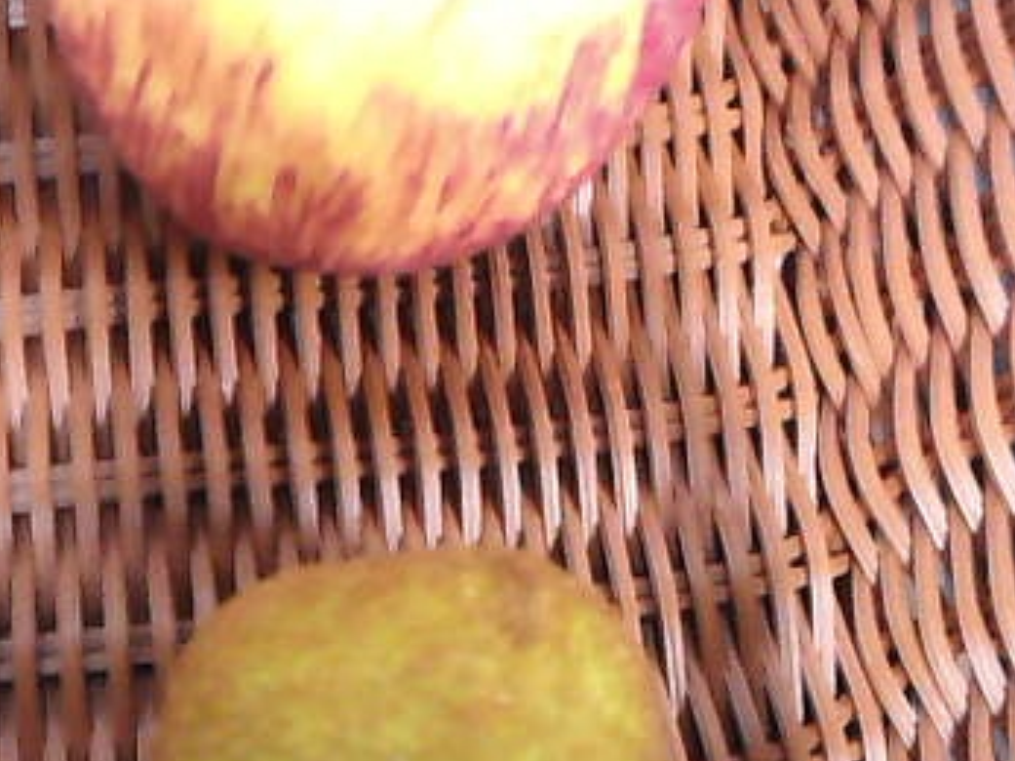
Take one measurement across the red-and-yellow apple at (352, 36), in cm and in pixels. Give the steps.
Actual size: about 6.3 cm
Edges: (59, 36), (688, 36)
Apparent size = 688 - 59 = 629 px
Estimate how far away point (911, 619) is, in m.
0.166
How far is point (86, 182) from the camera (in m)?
0.174
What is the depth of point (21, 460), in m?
0.165
